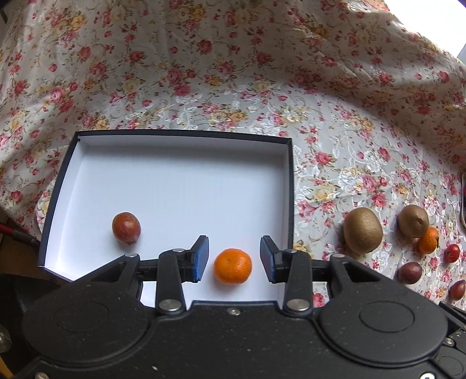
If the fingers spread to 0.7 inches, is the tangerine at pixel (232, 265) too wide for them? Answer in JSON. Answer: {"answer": true}
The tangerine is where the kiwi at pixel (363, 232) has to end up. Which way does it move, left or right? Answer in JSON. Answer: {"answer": "left"}
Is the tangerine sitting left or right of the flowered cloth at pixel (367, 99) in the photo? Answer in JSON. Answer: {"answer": "left"}
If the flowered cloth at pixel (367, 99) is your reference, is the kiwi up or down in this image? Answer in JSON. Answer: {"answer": "down"}
